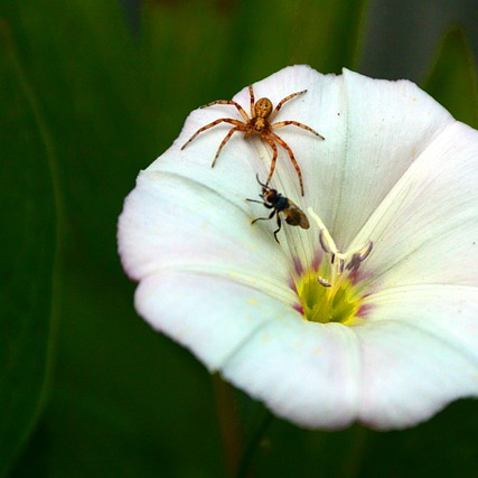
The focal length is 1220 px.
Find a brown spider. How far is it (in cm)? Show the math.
Location: (258, 128)
Endpoints: (202, 106), (324, 138)
Size in the image = √((324 − 202)² + (138 − 106)²) = 126 px
True size ≈ 1.0 cm
Depth = focal length × true size / size in the image = 1220 × 1.0 / 126 = 9.7 cm
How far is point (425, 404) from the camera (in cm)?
8.3
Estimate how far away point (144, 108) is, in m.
0.132
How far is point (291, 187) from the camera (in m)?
0.099
